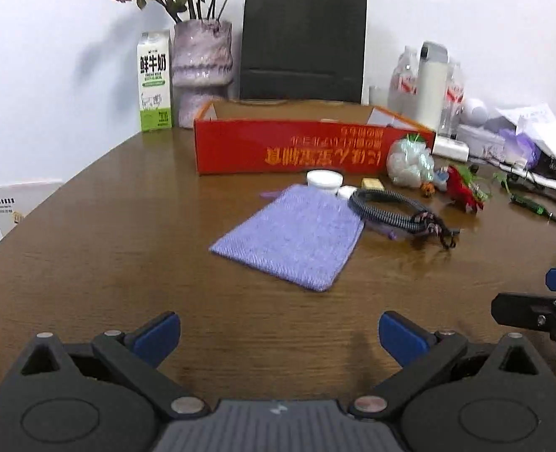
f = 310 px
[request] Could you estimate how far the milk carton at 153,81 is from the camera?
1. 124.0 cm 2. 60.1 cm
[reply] 2
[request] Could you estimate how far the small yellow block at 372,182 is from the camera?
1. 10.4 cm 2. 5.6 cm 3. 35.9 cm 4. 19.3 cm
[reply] 3
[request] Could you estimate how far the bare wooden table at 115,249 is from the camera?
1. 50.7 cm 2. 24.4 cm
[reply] 2
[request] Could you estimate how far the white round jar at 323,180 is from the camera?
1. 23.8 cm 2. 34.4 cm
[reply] 2
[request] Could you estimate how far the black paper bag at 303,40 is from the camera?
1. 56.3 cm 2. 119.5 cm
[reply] 1
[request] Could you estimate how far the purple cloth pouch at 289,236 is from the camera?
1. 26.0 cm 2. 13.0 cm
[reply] 1
